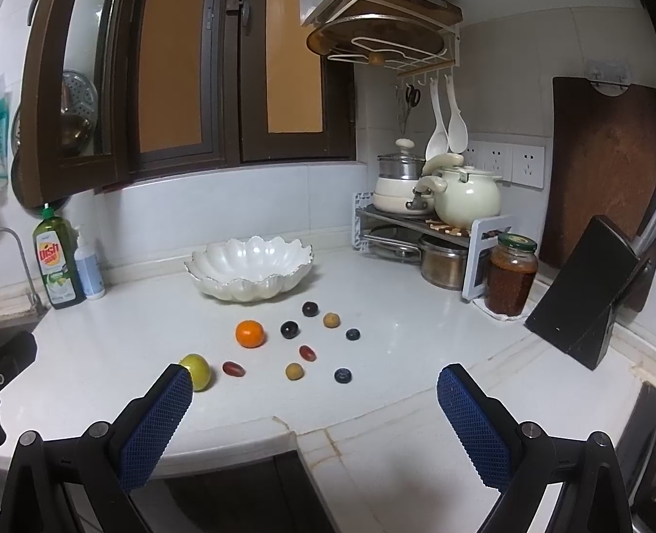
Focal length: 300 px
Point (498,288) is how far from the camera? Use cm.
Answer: approximately 49.7 cm
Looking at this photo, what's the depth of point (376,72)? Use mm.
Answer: approximately 752 mm
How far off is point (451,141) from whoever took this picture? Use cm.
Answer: approximately 60.9 cm
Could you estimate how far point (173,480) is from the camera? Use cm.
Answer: approximately 24.7 cm
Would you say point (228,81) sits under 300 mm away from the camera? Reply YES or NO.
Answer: NO
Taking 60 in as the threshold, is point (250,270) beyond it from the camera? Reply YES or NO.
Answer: NO
